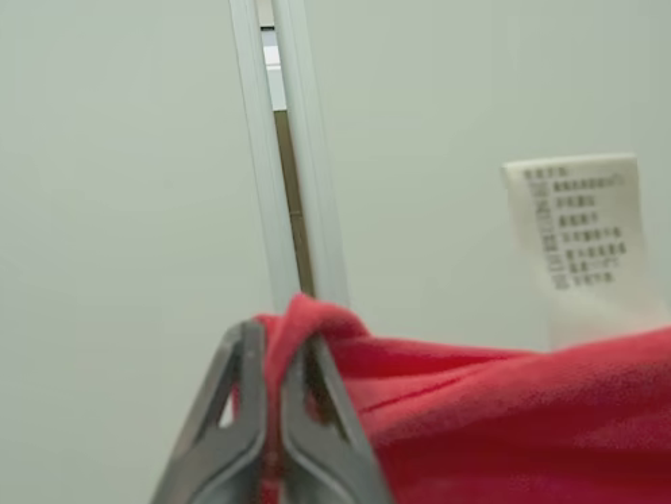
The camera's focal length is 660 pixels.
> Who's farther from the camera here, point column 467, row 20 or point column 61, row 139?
Point column 467, row 20, it's more distant.
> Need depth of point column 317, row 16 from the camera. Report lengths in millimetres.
Estimated at 789 mm.
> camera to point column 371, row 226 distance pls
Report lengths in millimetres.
It's roughly 759 mm from the lens.
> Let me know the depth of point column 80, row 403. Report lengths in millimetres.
Somewhere near 610 mm.
